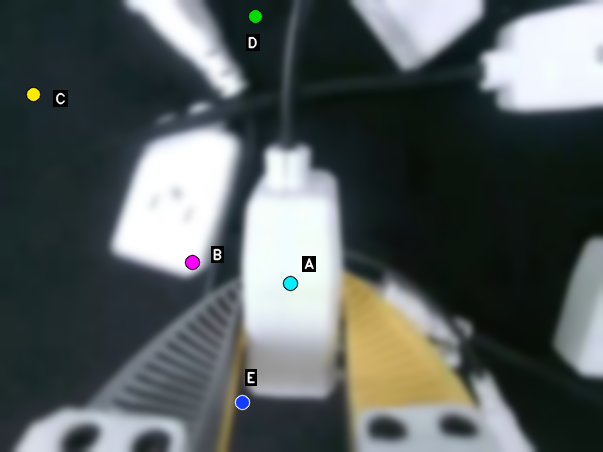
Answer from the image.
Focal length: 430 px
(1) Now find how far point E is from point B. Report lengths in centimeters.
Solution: 7.9 cm
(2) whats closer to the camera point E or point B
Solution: point B
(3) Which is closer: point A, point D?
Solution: point A
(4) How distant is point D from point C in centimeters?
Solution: 8.3 cm
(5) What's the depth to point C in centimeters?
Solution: 15.2 cm
